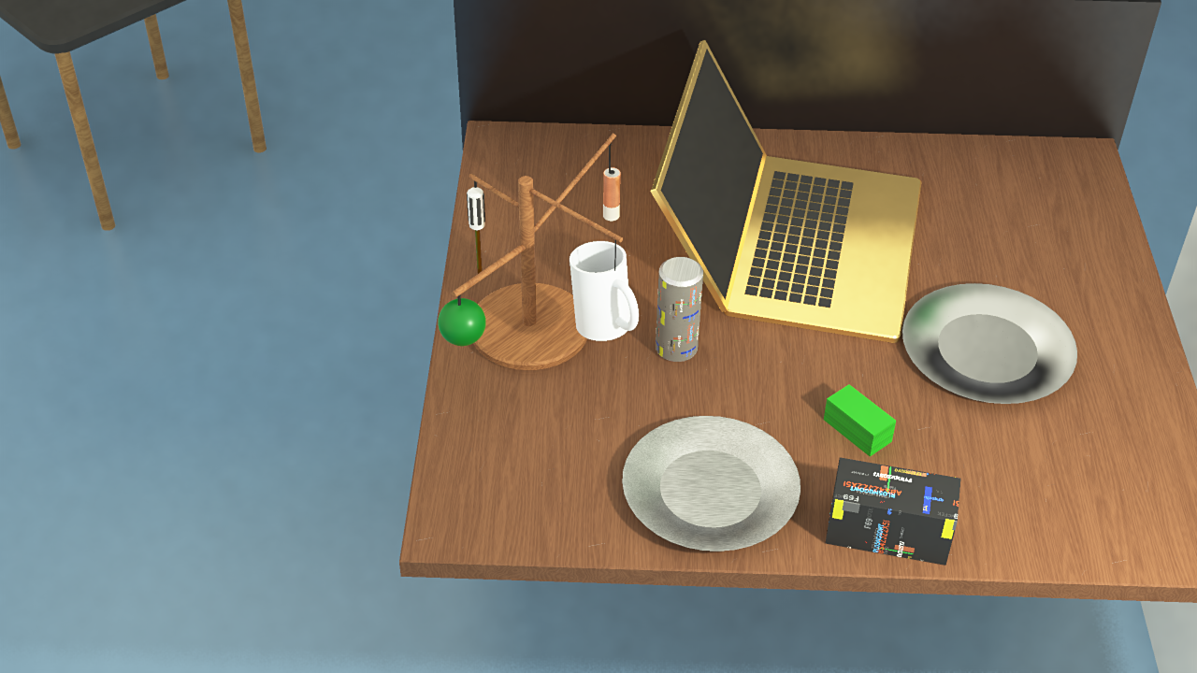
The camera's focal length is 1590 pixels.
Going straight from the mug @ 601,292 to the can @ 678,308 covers 0.4 ft.
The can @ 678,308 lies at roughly 6.3 ft from the camera.
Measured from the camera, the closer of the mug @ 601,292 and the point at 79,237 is the mug @ 601,292.
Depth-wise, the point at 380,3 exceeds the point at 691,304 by 6.5 ft.
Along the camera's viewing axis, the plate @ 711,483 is 6.0 ft out.
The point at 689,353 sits 6.5 ft from the camera.
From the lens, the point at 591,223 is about 5.9 ft away.
